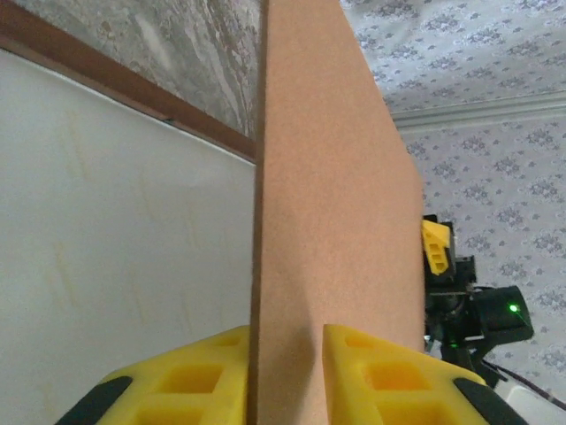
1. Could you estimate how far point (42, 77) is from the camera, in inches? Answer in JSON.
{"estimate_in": 5.9}
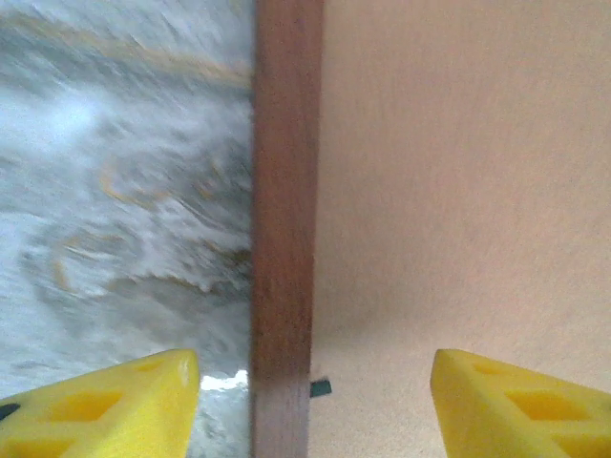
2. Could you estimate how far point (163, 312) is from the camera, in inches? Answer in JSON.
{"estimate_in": 4.0}
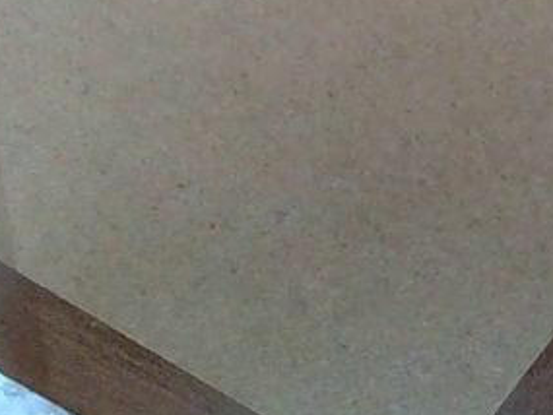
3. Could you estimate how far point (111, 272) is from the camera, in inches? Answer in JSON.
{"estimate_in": 4.5}
